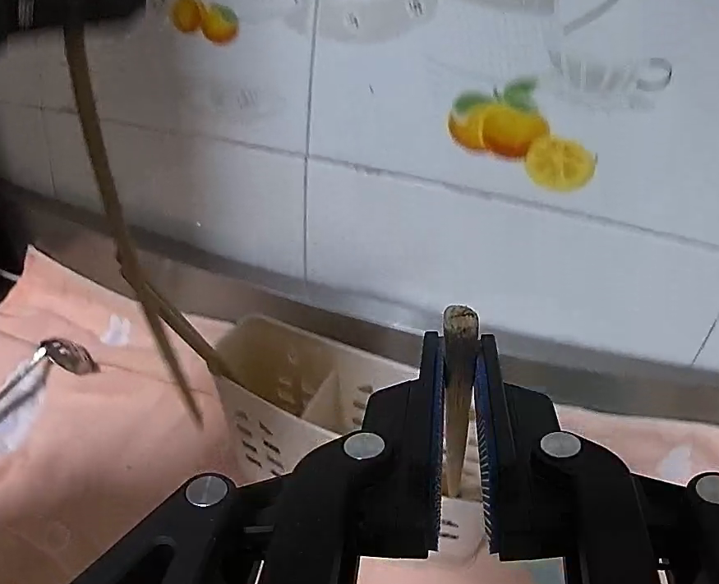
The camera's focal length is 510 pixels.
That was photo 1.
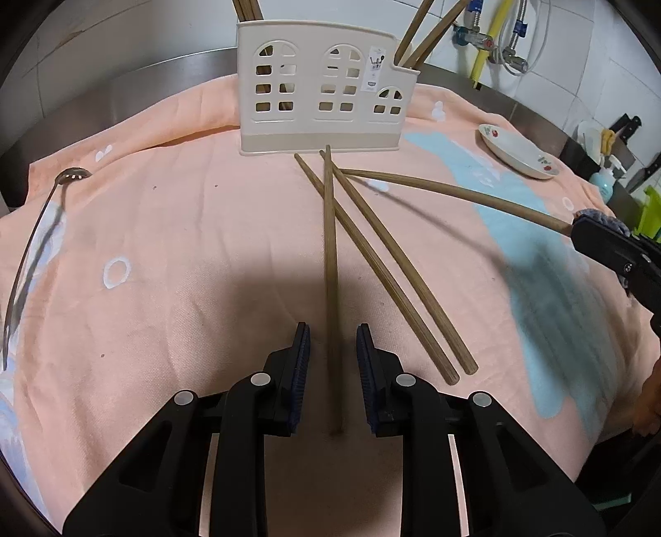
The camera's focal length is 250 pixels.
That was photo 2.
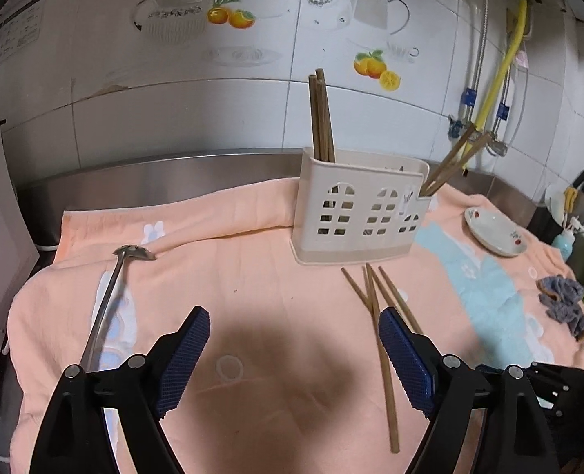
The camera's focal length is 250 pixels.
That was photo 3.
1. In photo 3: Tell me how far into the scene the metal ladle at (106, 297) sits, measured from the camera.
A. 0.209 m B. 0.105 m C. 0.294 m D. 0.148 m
A. 0.209 m
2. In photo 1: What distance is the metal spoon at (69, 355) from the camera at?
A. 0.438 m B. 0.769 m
A. 0.438 m
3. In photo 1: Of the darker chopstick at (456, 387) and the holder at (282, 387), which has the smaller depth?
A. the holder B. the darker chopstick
B. the darker chopstick
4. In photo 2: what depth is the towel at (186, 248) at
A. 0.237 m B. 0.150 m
B. 0.150 m
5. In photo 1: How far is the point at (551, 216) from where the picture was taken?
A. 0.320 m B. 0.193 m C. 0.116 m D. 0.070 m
A. 0.320 m
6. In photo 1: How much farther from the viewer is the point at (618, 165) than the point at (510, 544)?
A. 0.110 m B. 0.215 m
B. 0.215 m
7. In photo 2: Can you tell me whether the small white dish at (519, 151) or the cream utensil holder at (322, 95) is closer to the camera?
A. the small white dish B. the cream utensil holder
B. the cream utensil holder
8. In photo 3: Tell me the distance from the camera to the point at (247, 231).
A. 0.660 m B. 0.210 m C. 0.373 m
C. 0.373 m
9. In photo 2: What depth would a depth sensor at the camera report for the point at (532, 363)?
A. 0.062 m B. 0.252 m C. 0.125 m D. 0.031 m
C. 0.125 m
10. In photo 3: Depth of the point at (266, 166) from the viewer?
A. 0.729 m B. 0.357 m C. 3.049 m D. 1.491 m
B. 0.357 m
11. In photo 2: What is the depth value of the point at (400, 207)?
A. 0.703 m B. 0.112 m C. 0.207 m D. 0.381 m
C. 0.207 m
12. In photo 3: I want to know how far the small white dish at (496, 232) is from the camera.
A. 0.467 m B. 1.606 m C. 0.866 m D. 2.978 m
A. 0.467 m
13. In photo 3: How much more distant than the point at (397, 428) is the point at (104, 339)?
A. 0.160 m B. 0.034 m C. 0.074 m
B. 0.034 m
